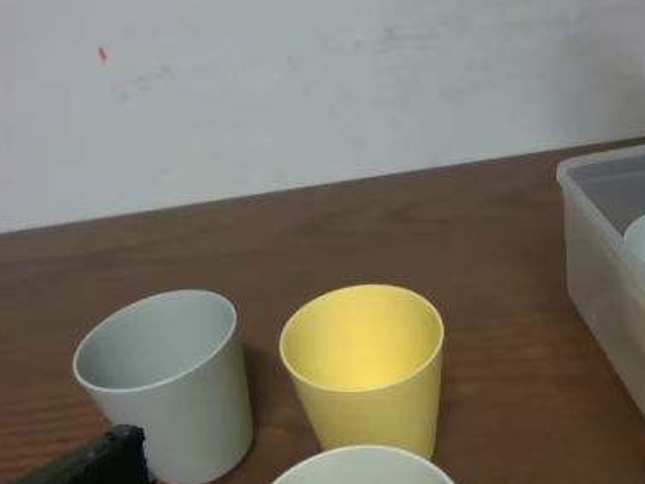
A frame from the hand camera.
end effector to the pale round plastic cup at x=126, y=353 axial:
167 millimetres.
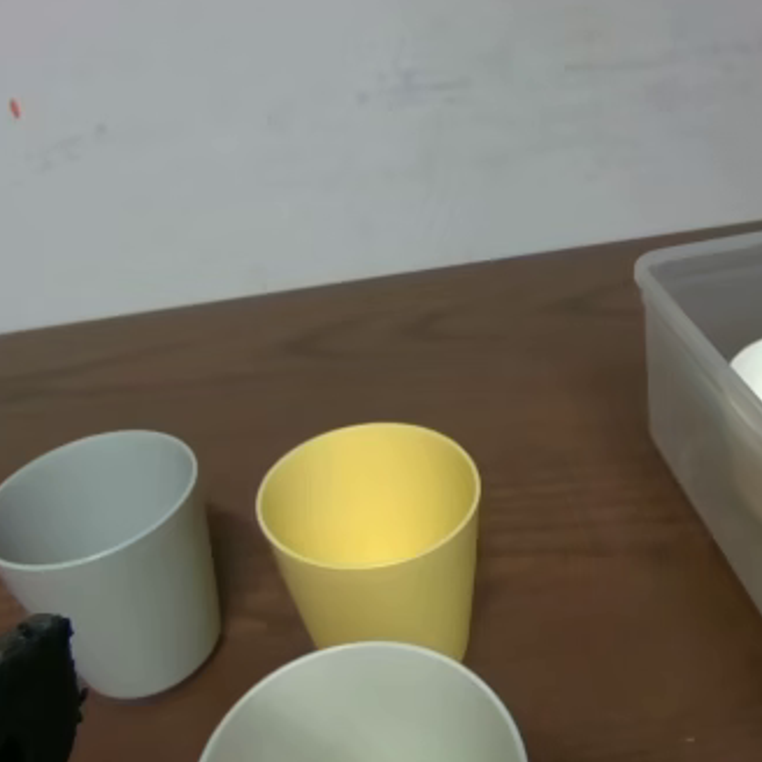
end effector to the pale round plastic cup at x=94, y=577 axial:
121 millimetres.
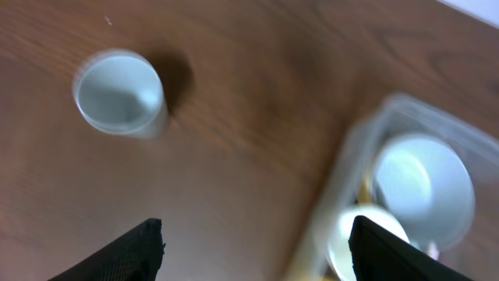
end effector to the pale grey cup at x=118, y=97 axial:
211 millimetres.
